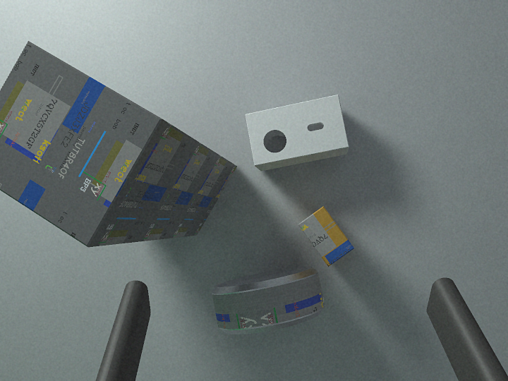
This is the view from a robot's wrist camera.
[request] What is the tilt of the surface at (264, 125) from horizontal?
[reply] 0°.
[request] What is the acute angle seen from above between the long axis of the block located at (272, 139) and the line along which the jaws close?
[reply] 10°.
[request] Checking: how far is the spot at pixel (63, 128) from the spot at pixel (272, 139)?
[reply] 211 mm.
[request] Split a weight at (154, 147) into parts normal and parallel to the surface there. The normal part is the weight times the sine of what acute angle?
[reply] 0°.
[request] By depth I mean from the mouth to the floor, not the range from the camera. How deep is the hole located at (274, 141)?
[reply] 27 mm.
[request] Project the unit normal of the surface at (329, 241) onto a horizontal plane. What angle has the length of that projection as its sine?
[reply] 0°.
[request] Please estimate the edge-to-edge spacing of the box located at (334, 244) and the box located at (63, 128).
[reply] 75 mm.
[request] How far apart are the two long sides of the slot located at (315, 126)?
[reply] 6 mm.
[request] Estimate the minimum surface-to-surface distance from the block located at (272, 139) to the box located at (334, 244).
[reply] 42 mm.
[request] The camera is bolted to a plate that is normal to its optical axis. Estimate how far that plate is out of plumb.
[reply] 81°.
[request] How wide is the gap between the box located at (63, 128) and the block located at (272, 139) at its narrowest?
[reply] 20 mm.
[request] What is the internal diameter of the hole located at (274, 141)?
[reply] 19 mm.
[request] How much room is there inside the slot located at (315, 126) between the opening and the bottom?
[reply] 7 mm.
